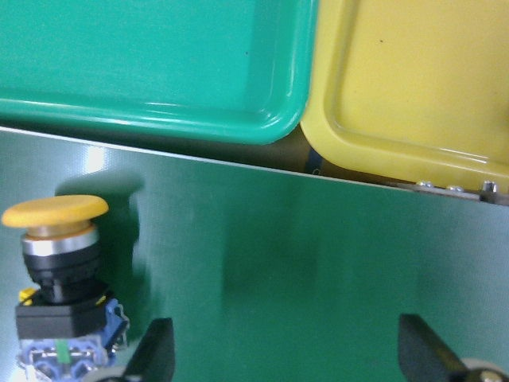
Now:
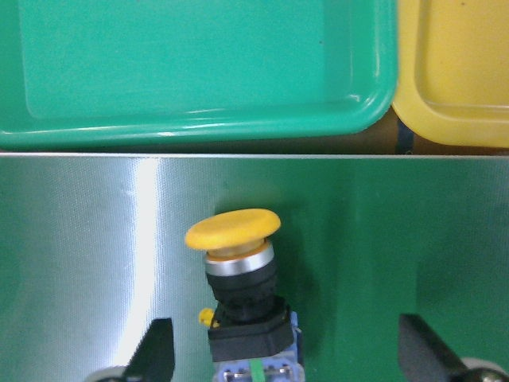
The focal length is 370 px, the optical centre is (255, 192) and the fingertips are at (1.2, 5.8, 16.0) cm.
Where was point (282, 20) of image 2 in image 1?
[213, 24]
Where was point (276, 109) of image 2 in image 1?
[195, 110]
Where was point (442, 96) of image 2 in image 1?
[351, 123]
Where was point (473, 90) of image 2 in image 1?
[380, 122]
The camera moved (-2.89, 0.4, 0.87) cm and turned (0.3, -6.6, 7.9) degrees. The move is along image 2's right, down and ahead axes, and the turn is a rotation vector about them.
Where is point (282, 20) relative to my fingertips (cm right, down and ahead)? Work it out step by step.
Match in image 1: (213, 24)
Lens distortion: small
With the camera's turn undone = (213, 24) rotated by (-0.3, 6.6, -7.9) degrees = (233, 32)
Shift in x = 233 - 282 = -49 px
Pixels from centre = 233 - 255 = -22 px
Depth = (focal length · move right - pixels from centre · move ahead) / shift = (370 · (-2.89) - (-22) · 0.87) / (-49) = (-1069.3 - (-19.14)) / (-49) = -1050.16 / (-49) = 21.4 cm
Right of the camera = (x - centre x) · depth / focal length = (282 - 255) · 21.4 / 370 = 1.6 cm
Down from the camera = (y - centre y) · depth / focal length = (20 - 192) · 21.4 / 370 = -9.9 cm
Offset = (right, down, depth) - fingertips = (1.6, -9.9, 21.4) - (1.2, 5.8, 16.0) = (0.4, -15.7, 5.4) cm
Between the fingers? no
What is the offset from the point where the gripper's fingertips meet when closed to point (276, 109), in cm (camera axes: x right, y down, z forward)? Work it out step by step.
Match in image 1: (195, 110)
Lens distortion: small
With the camera's turn undone = (195, 110) rotated by (-0.3, 6.6, -7.9) degrees = (228, 119)
Shift in x = 228 - 276 = -48 px
Pixels from centre = 228 - 255 = -27 px
Depth = (focal length · move right - pixels from centre · move ahead) / shift = (370 · (-2.89) - (-27) · 0.87) / (-48) = (-1069.3 - (-23.49)) / (-48) = -1045.81 / (-48) = 21.8 cm
Right of the camera = (x - centre x) · depth / focal length = (276 - 255) · 21.8 / 370 = 1.2 cm
Down from the camera = (y - centre y) · depth / focal length = (109 - 192) · 21.8 / 370 = -4.9 cm
Offset = (right, down, depth) - fingertips = (1.2, -4.9, 21.8) - (1.2, 5.8, 16.0) = (0.0, -10.7, 5.8) cm
Between the fingers? no
